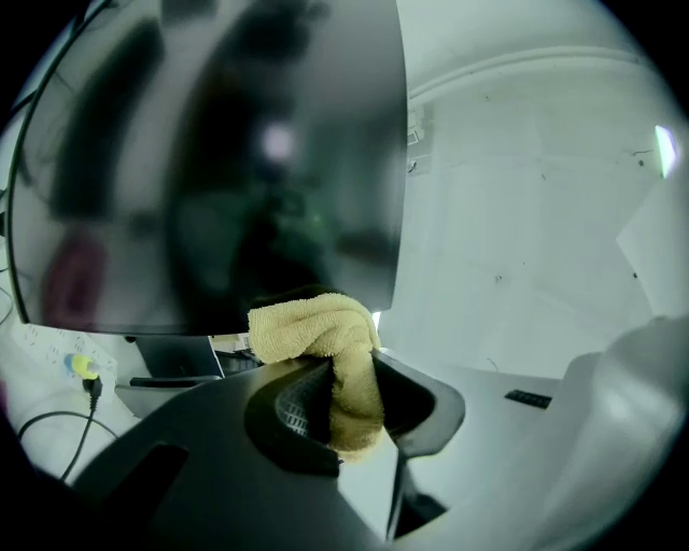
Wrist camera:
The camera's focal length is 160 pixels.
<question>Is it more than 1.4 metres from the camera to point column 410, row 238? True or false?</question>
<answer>true</answer>
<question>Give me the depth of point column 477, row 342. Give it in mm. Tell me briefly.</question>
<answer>The camera sees point column 477, row 342 at a depth of 1865 millimetres.</answer>
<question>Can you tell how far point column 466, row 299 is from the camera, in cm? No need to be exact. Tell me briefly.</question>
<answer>The camera is separated from point column 466, row 299 by 206 centimetres.</answer>
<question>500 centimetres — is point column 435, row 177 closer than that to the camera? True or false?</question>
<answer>true</answer>
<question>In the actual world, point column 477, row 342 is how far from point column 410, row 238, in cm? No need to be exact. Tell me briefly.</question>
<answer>The 3D distance between point column 477, row 342 and point column 410, row 238 comes to 212 centimetres.</answer>
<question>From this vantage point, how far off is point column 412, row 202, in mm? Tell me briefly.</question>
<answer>Looking through the camera, point column 412, row 202 is about 2843 millimetres away.</answer>
